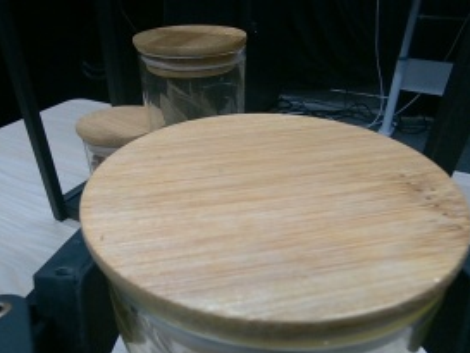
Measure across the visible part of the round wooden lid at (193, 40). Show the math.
Physical size ≈ 6.4 cm
Edges: (133, 40), (245, 40)
Size in pixels = 245 − 133 = 112 px
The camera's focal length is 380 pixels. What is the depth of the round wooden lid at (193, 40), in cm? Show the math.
Distance = focal length × physical size / size in pixels = 380 × 6.4 / 112 = 21.7 cm
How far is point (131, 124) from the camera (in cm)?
27.7
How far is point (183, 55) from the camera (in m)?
0.200
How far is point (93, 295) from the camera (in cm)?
7.2
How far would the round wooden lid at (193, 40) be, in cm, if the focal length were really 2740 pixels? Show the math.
Distance = focal length × physical size / size in pixels = 2740 × 6.4 / 112 = 156.6 cm
